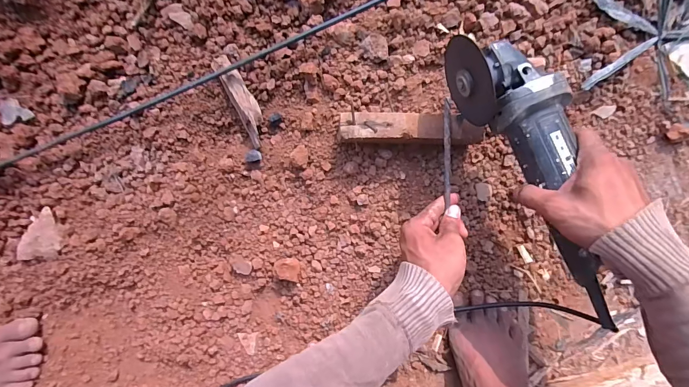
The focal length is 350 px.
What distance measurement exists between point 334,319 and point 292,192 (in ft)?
0.653

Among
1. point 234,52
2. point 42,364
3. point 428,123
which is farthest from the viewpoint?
point 42,364

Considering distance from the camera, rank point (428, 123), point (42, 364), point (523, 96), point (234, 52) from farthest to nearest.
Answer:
point (42, 364)
point (234, 52)
point (428, 123)
point (523, 96)

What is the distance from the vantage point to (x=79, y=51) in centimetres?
53.2

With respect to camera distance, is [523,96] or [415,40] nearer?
[523,96]

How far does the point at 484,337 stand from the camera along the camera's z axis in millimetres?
489

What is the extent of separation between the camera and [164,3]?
0.511m

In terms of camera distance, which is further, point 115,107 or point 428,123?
point 115,107

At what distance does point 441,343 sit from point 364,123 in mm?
336

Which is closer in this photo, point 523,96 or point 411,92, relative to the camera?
point 523,96

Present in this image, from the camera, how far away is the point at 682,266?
282 millimetres

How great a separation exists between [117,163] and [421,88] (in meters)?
0.460

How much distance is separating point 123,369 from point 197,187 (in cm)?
32.9

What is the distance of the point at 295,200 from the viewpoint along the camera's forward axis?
0.520 metres

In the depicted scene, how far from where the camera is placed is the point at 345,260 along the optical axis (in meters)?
0.521

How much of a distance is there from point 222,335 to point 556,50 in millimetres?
628

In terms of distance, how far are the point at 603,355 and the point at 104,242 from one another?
2.458 feet

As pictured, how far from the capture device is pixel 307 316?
532mm

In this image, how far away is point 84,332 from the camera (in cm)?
57.8

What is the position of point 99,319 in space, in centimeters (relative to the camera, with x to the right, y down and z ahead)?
(-39.7, 20.3, 57.3)

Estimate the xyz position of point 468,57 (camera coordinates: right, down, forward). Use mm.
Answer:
(127, -139, 364)

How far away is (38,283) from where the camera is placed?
0.557m

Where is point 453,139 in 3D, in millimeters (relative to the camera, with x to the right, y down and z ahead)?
(140, -70, 454)
